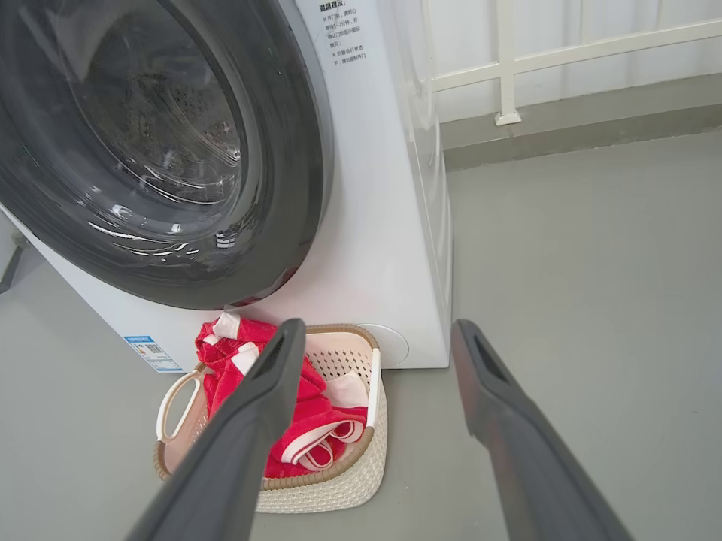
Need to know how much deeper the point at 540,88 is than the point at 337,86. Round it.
About 79 cm.

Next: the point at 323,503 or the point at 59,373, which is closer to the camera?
the point at 323,503

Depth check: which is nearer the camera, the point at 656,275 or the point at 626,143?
That would be the point at 656,275.

